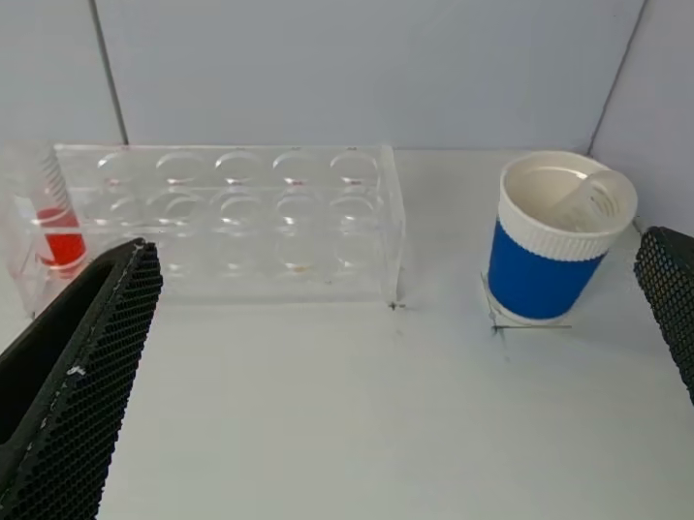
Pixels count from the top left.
The direct distance between the empty tube at (587,203) and the spot at (47,495) works out to 0.35 metres.
From the camera's viewpoint, the farther of the spot at (47,495) and the empty tube at (587,203) is the empty tube at (587,203).
The estimated distance from the spot at (462,509) to the spot at (467,358) is 0.10 metres.
Looking through the camera, the spot at (358,514) is about 0.32 metres away.
